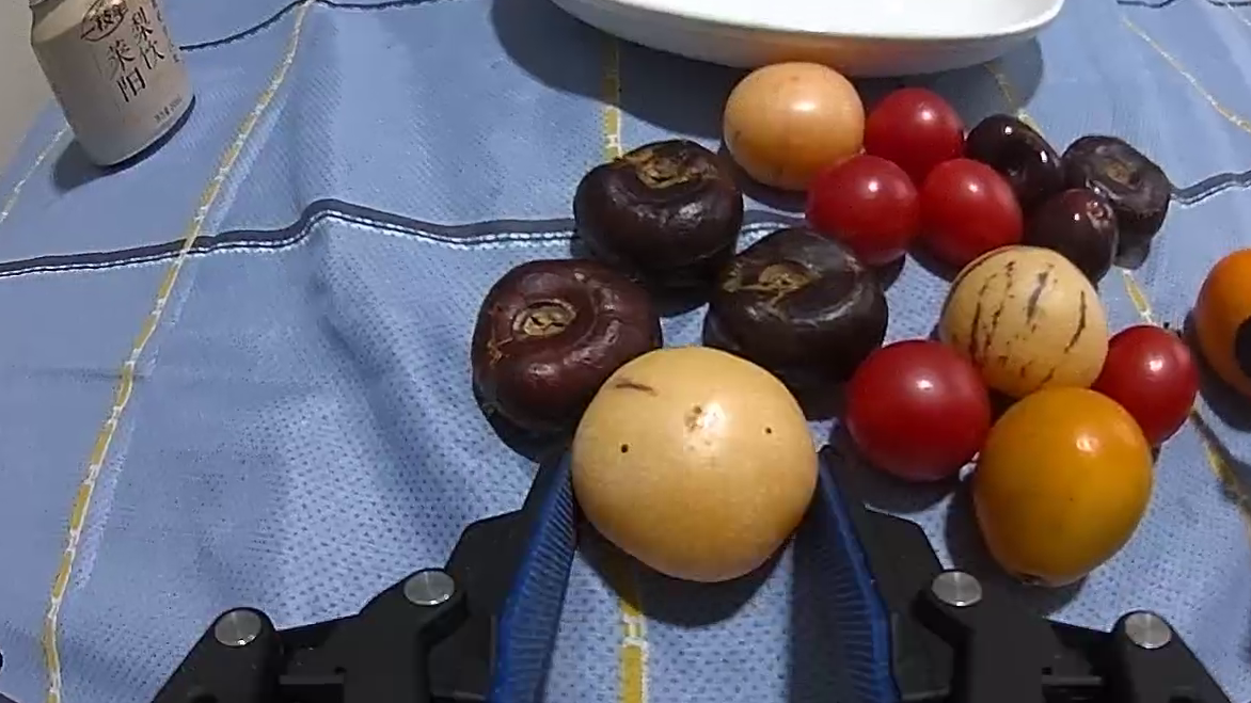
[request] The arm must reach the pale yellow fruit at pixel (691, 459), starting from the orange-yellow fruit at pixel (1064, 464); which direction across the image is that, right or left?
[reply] left
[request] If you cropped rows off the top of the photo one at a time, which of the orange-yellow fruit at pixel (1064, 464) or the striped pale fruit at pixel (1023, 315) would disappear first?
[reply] the striped pale fruit
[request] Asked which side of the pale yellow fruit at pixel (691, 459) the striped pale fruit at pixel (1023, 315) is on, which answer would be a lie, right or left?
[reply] left
